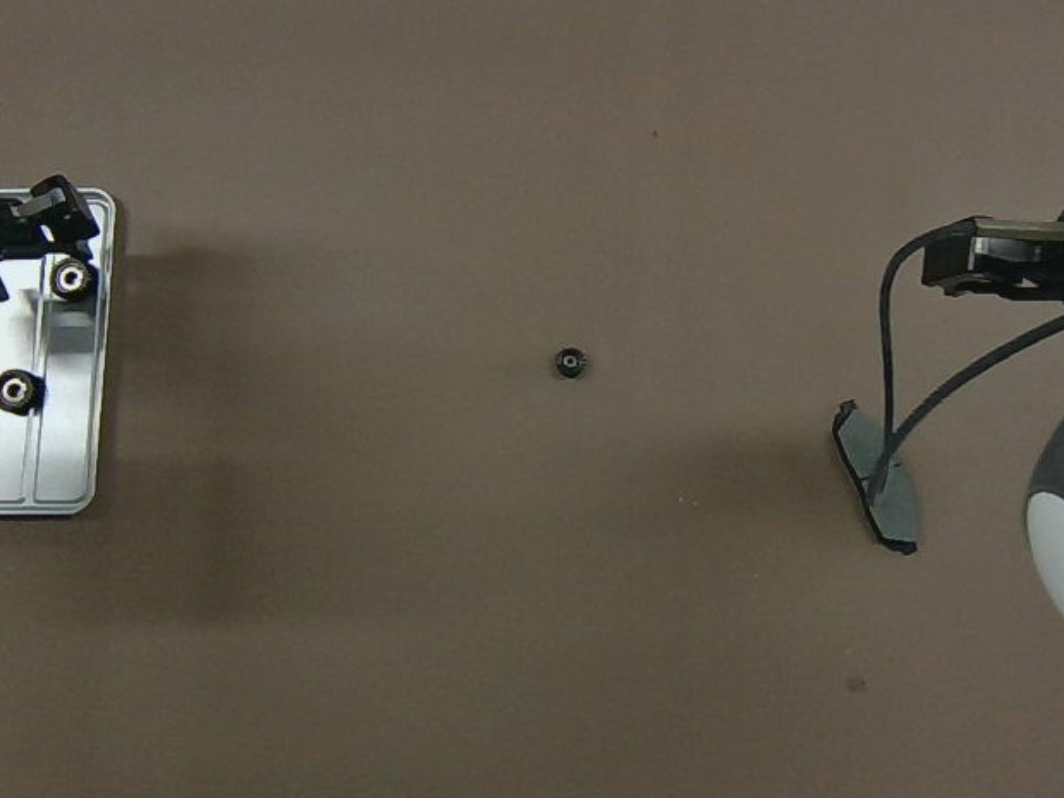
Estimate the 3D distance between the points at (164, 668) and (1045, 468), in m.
0.689
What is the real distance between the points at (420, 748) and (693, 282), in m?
0.392
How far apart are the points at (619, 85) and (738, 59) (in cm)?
9.5
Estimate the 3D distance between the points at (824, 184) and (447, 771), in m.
0.511
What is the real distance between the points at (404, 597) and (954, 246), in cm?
48.4
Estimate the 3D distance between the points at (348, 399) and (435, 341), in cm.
7.8
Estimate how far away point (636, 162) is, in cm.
89.8
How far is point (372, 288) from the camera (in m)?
0.885
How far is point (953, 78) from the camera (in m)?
0.916
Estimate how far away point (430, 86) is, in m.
0.901
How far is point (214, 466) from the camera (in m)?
0.862
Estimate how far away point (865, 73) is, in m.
0.911
